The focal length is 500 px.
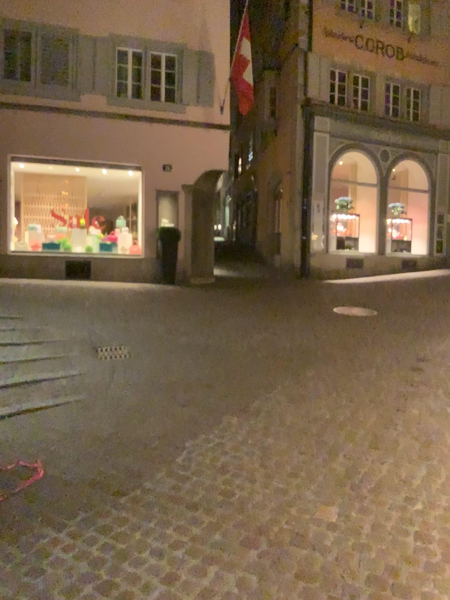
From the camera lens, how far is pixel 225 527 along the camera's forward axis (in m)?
2.62

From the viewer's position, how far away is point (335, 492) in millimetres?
2928

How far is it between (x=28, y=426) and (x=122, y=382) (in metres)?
1.13

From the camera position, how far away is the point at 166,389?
15.2 ft

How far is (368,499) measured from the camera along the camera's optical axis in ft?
9.34

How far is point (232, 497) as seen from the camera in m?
2.90

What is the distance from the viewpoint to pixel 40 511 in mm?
2760

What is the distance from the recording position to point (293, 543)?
2473 millimetres

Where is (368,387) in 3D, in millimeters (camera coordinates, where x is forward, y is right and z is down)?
(4695, 1342, 870)

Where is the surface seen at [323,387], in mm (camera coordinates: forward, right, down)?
(4738, 935, 878)

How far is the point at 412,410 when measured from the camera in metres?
4.14

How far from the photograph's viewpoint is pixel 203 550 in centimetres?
244

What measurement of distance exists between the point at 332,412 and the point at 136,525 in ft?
6.69

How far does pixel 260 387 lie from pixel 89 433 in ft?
5.58

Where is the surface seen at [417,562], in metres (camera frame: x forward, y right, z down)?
(2.32, 0.89, 1.24)

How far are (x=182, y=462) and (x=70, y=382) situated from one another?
1.86 meters

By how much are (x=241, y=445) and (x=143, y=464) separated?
0.71 metres
